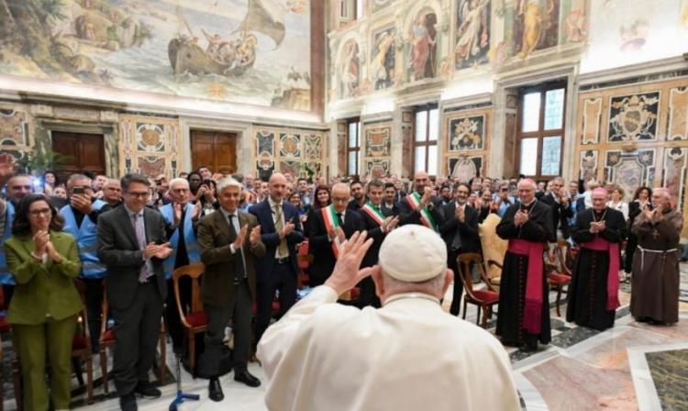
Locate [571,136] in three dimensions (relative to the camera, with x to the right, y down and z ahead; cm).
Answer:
(585, -178, 995)

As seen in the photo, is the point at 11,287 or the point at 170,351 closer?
the point at 11,287

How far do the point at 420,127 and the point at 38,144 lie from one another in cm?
1260

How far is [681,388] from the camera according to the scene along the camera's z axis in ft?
11.7

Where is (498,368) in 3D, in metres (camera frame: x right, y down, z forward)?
(0.48, 0.50, 1.20)

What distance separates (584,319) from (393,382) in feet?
16.4

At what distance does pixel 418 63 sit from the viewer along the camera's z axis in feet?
45.3

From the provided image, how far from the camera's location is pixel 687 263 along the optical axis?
27.1 ft

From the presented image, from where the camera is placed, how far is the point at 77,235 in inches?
152

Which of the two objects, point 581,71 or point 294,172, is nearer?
point 581,71

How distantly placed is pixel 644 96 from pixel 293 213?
8831 millimetres

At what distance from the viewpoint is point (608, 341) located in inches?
180

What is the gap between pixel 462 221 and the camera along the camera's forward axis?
17.2 feet

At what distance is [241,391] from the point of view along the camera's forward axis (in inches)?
137

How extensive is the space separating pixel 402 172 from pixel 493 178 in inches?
159

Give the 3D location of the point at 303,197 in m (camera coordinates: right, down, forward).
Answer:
(-0.92, -0.18, 8.73)

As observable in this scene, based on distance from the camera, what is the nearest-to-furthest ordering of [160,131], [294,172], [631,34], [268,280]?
[268,280] → [631,34] → [160,131] → [294,172]

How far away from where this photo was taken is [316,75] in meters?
17.9

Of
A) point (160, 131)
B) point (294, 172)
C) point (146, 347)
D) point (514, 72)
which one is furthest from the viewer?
point (294, 172)

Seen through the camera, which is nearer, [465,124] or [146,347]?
[146,347]

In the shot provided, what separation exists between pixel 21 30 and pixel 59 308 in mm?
13074

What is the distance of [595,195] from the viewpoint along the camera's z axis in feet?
16.3

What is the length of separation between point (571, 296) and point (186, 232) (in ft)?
16.1
